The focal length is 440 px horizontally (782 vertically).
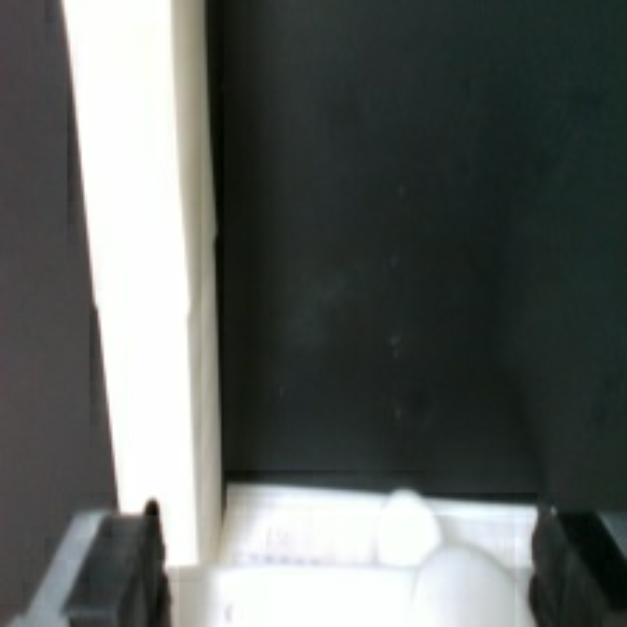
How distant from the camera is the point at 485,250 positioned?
0.427 feet

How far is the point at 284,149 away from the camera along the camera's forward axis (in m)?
0.123

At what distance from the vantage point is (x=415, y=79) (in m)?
0.118

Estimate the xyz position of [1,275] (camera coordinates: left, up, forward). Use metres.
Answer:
(0.096, 0.006, 0.134)

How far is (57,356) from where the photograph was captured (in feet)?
0.460

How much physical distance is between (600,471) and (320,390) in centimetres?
9.6

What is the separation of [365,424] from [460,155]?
0.184 ft

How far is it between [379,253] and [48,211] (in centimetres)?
9.6

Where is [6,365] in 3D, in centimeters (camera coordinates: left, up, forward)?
(9.9, -1.0, 14.1)

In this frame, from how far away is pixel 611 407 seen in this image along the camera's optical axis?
0.143 metres

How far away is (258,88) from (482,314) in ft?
0.251

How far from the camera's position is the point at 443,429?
146 mm

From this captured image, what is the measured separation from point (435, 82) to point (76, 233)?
10.5cm

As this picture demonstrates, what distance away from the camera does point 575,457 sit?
0.148m

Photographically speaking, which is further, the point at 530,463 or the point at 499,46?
the point at 530,463

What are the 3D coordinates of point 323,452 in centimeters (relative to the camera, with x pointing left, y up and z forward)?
(-0.2, -2.7, 14.9)

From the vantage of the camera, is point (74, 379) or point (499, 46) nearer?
point (499, 46)

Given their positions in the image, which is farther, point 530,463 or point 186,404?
point 530,463

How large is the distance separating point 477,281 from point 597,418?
0.051 meters

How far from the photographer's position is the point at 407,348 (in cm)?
13.8

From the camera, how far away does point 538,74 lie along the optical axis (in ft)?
0.386
